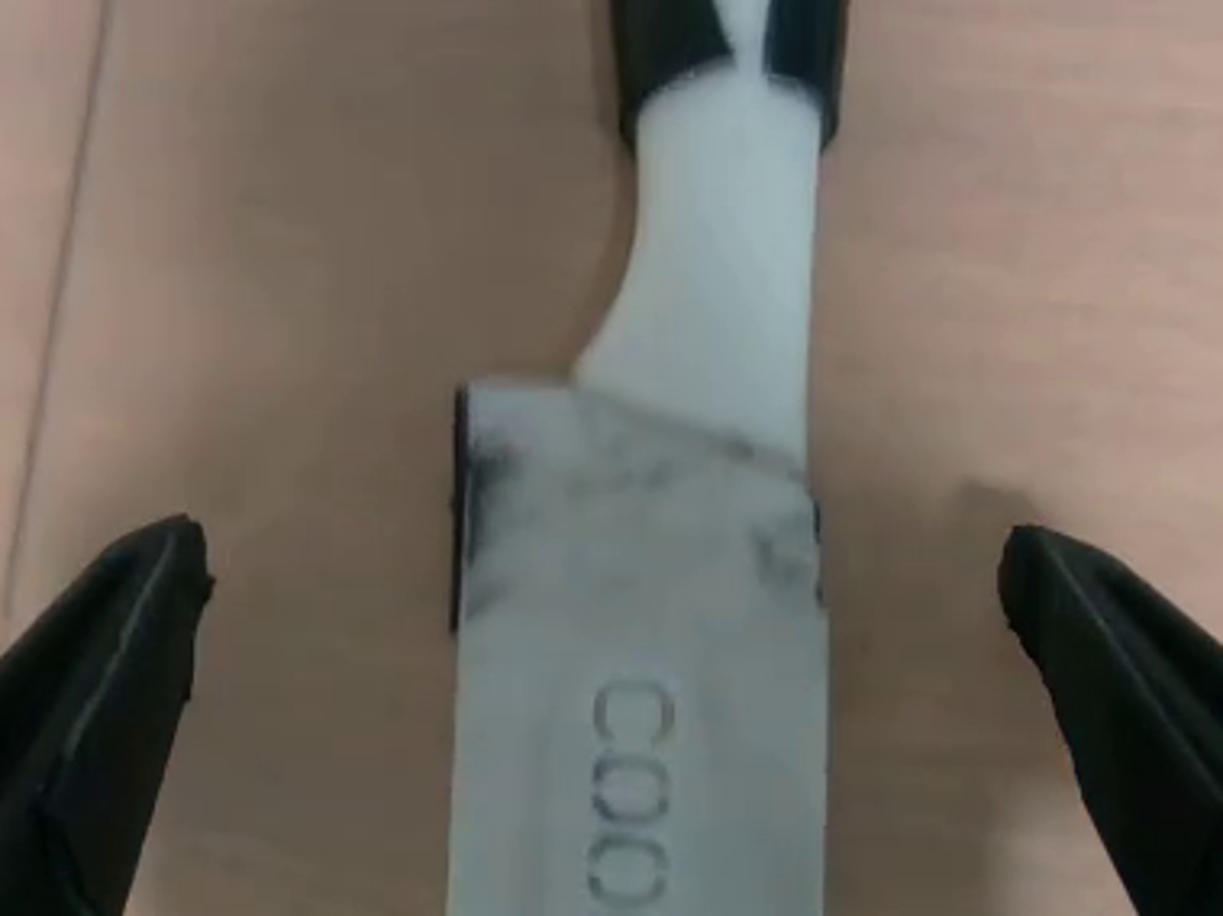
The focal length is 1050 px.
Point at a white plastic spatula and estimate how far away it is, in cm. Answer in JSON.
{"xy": [637, 907], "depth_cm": 13.0}
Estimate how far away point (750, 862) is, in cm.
13.2
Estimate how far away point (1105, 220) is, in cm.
17.2
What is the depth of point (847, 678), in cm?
16.1
